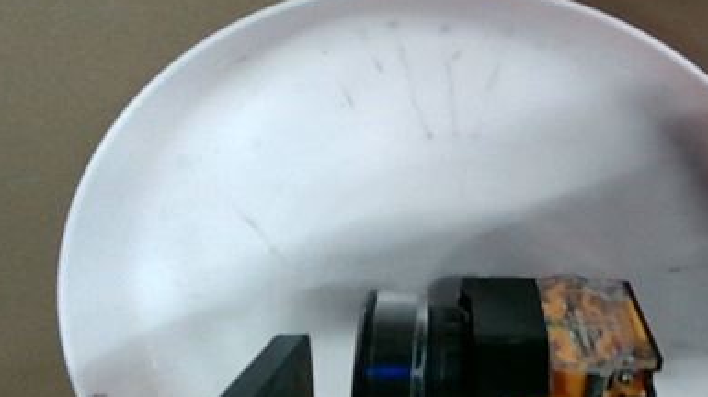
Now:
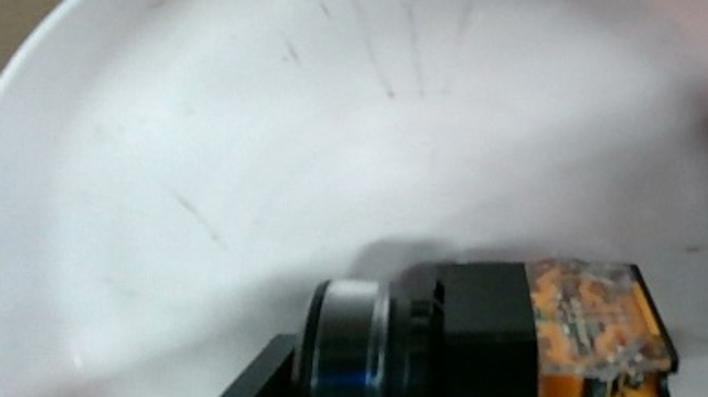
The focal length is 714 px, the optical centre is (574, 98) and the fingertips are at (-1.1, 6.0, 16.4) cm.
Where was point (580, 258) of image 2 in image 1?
[581, 274]
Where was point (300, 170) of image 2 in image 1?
[350, 194]
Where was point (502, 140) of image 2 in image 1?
[519, 174]
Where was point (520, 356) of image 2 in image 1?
[534, 355]
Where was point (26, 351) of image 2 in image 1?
[110, 343]
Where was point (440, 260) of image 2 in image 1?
[465, 273]
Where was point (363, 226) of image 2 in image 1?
[400, 242]
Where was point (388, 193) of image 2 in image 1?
[423, 216]
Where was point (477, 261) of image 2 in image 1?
[496, 276]
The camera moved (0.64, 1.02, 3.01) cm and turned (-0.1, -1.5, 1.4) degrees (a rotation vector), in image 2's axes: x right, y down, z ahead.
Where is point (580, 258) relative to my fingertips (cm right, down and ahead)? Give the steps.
Match in image 1: (581, 274)
Lens distortion: small
With the camera's turn undone = (581, 274) rotated by (0.1, 1.5, -1.4) degrees = (604, 272)
Disparity in x = 604 - 580 = 24 px
Pixels from centre = 604 - 574 = 30 px
Depth = (focal length * move right - pixels from centre * move ahead) / disparity = (714 * 0.64 - 30 * 3.01) / 24 = (456.96 - 90.3) / 24 = 366.66 / 24 = 15.3 cm
Right of the camera = (x - centre x) * depth / focal length = (580 - 574) * 15.3 / 714 = 0.1 cm
Down from the camera = (y - centre y) * depth / focal length = (258 - 98) * 15.3 / 714 = 3.4 cm
Offset = (right, down, depth) - fingertips = (0.1, 3.4, 15.3) - (-1.1, 6.0, 16.4) = (1.2, -2.6, -1.1) cm
If I closed now, would that point be between the fingertips? no
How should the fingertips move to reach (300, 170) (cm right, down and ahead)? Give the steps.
Match in image 1: (350, 194)
Lens distortion: small
With the camera's turn undone = (350, 194) rotated by (0.1, 1.5, -1.4) degrees = (373, 197)
Disparity in x = 373 - 300 = 73 px
Pixels from centre = 373 - 574 = -201 px
Depth = (focal length * move right - pixels from centre * move ahead) / disparity = (714 * 0.64 - (-201) * 3.01) / 73 = (456.96 - (-605.01)) / 73 = 1061.97 / 73 = 14.5 cm
Right of the camera = (x - centre x) * depth / focal length = (300 - 574) * 14.5 / 714 = -5.6 cm
Down from the camera = (y - centre y) * depth / focal length = (170 - 98) * 14.5 / 714 = 1.5 cm
Offset = (right, down, depth) - fingertips = (-5.6, 1.5, 14.5) - (-1.1, 6.0, 16.4) = (-4.5, -4.5, -1.9) cm
If I closed now, would that point be between the fingertips? no
